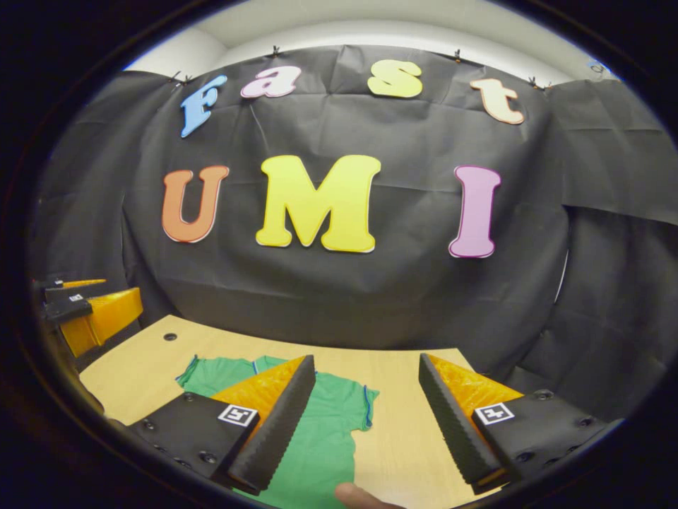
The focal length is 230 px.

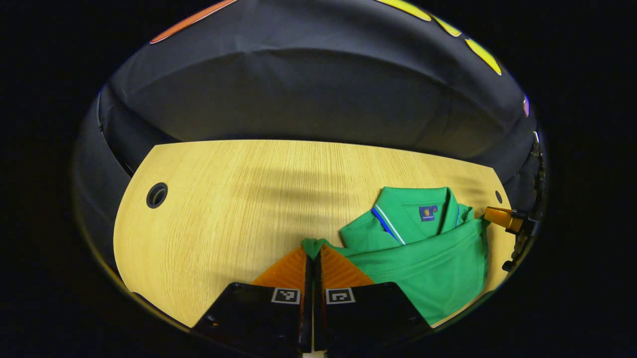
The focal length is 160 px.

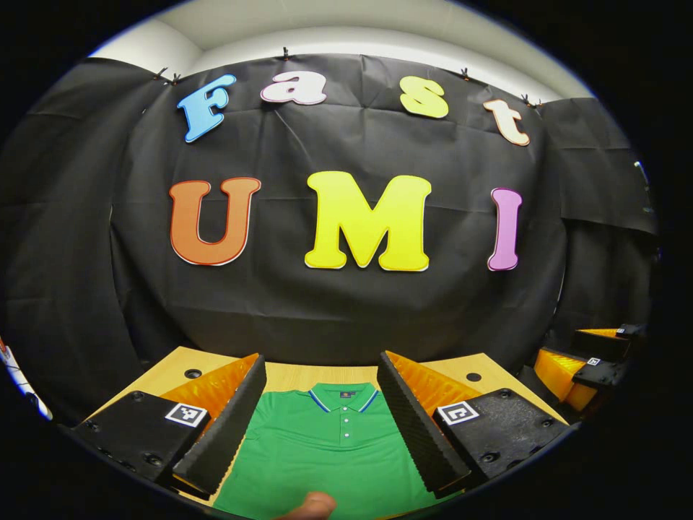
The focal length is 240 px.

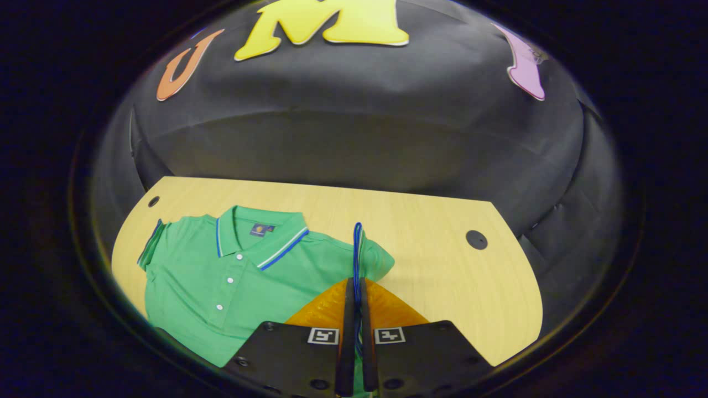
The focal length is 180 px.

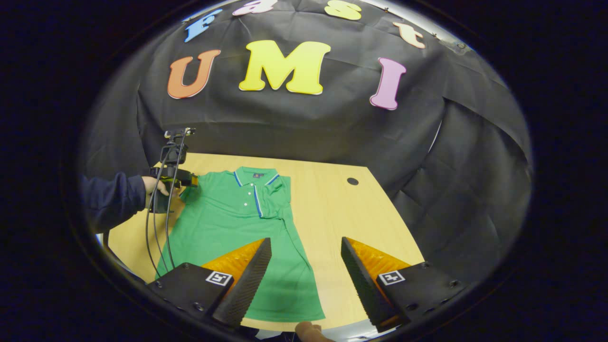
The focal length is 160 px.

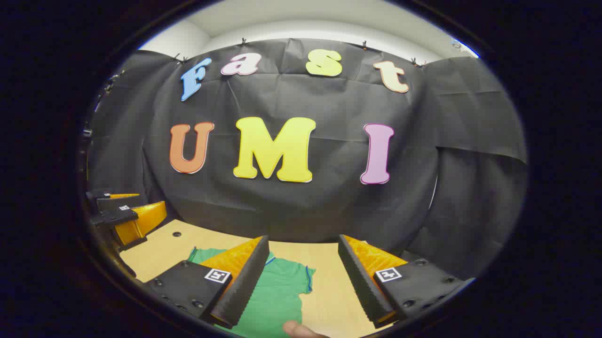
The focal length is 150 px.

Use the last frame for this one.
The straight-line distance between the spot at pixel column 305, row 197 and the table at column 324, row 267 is 35.2 cm.
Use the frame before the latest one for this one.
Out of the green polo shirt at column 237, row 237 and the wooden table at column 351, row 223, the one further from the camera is the wooden table.
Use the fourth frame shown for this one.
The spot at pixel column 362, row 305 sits 8.9 cm from the camera.
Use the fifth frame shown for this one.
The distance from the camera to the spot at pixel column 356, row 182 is 65.2 cm.
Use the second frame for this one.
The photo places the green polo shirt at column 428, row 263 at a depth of 13.5 cm.
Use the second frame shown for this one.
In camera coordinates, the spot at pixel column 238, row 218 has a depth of 16.3 cm.
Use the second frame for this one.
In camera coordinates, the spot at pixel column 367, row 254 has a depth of 14.6 cm.
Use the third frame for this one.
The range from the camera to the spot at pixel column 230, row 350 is 60.0 cm.
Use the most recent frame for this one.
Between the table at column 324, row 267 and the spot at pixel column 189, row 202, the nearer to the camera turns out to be the table at column 324, row 267.
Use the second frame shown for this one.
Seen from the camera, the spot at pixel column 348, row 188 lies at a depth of 20.4 cm.
